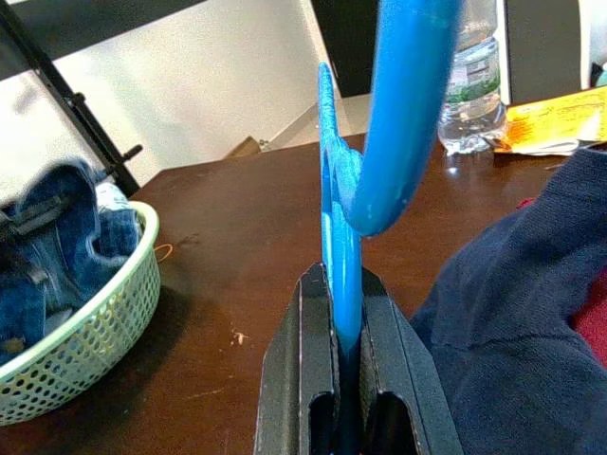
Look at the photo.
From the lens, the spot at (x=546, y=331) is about 120mm away.
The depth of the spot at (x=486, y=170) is 412mm.
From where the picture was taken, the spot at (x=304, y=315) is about 78mm away.
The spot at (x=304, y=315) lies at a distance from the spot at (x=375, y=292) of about 17mm.
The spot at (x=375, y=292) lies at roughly 84mm from the camera.
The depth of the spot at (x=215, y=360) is 324mm.
